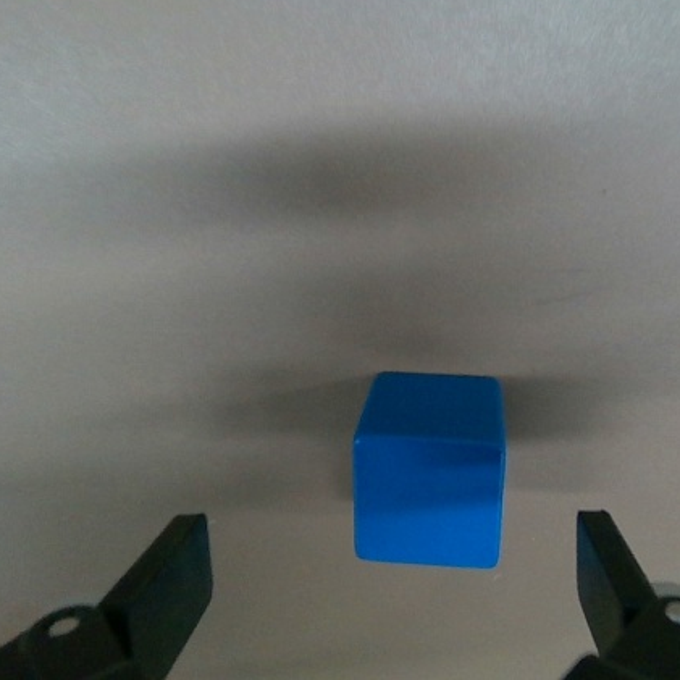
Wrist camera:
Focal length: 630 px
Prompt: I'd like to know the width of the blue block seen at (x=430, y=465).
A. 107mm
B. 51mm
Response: B

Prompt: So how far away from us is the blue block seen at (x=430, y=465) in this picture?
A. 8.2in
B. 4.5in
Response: A

